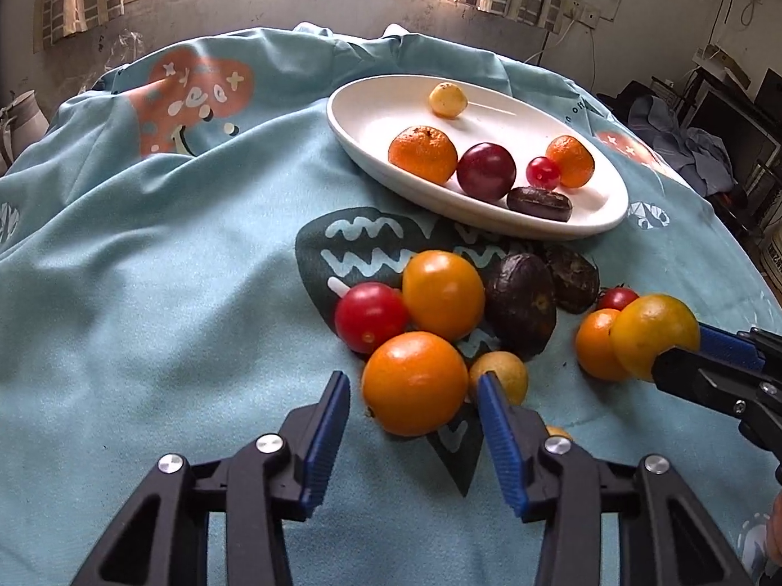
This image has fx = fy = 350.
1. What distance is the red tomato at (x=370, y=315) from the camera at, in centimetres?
About 13.3 cm.
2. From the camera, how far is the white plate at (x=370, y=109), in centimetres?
Close to 27.2 cm.
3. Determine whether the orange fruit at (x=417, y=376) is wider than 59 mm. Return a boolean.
False
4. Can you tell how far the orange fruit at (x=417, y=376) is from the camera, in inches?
4.4 in.
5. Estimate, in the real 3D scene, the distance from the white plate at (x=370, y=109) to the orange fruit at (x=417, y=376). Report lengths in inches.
Roughly 9.8 in in a straight line.
